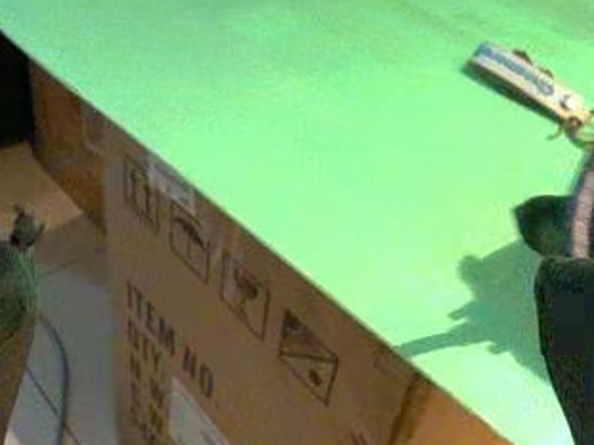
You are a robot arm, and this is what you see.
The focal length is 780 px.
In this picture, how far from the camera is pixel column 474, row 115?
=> 39.1 cm
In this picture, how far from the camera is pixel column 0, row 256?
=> 8.5 cm
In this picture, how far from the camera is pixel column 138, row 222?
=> 57.5 cm
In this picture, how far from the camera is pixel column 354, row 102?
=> 38.8 cm
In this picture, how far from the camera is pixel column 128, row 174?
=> 55.3 cm
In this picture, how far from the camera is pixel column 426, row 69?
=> 42.0 cm
